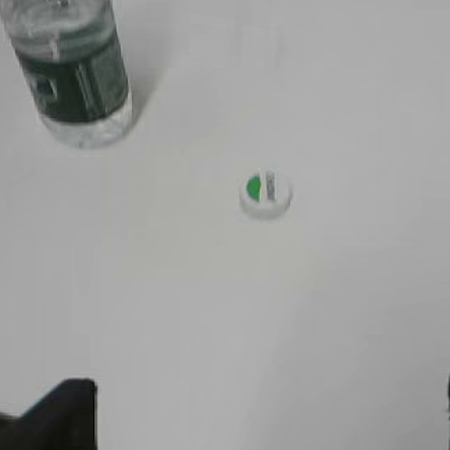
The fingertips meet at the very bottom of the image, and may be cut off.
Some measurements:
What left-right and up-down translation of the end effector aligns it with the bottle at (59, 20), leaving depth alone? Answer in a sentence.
Lining the jaws up with the bottle at (59, 20) requires a translation of 10.6 cm left and 5.2 cm up.

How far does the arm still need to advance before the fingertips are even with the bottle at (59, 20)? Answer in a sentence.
Measured along the approach axis, the fingertips are short of the bottle at (59, 20) by 28.2 cm.

